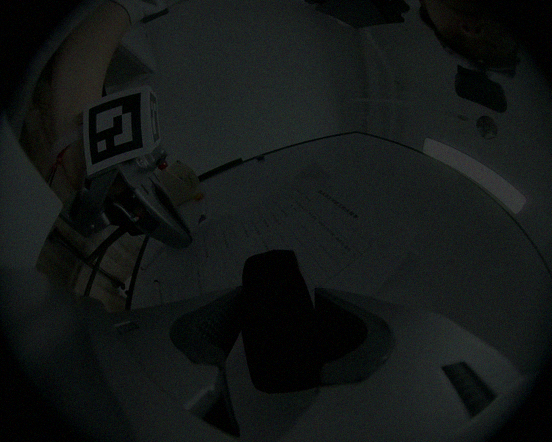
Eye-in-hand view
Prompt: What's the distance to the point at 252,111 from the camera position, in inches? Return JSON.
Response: {"answer_in": 48.4}

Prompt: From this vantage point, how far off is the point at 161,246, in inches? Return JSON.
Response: {"answer_in": 8.6}

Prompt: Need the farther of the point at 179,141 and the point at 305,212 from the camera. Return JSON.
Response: {"answer": "point at 179,141"}

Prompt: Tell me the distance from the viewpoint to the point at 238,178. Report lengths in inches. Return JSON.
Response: {"answer_in": 13.8}

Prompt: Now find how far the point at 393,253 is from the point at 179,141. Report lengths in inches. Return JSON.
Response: {"answer_in": 68.8}

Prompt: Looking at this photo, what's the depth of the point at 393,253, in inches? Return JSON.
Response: {"answer_in": 4.7}

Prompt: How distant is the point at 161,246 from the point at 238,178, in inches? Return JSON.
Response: {"answer_in": 9.9}

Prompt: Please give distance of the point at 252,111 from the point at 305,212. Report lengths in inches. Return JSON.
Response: {"answer_in": 64.2}

